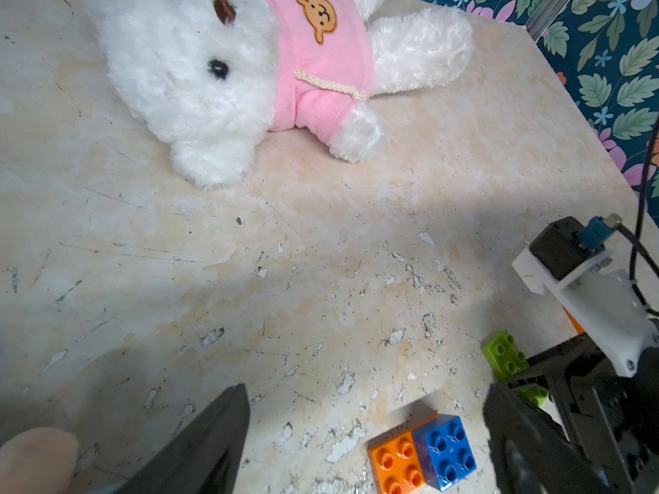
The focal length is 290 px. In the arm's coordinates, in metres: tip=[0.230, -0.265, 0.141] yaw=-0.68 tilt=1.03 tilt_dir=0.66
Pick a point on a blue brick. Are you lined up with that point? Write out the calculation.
Blue brick: pixel (444, 453)
Where the gripper would land, going straight down: (304, 406)
Gap right in the picture ~ 0.091 m
Gap up in the picture ~ -0.027 m
Picture right, in the arm's axes = (cos(yaw), sin(yaw)) = (cos(-0.68), sin(-0.68)) = (0.778, -0.629)
Picture up, in the arm's axes = (-sin(yaw), cos(yaw)) = (0.629, 0.778)
Move = gap right * picture right + gap up * picture up = 0.091 * (0.778, -0.629) + (-0.027) * (0.629, 0.778) = (0.054, -0.078) m
New position = tip + move = (0.230, -0.265) + (0.054, -0.078) = (0.284, -0.343) m
Length of the move = sqrt(0.054**2 + (-0.078)**2) = 0.095 m
Lined up (within 0.02 m)? 0.095 >= 0.02, so no
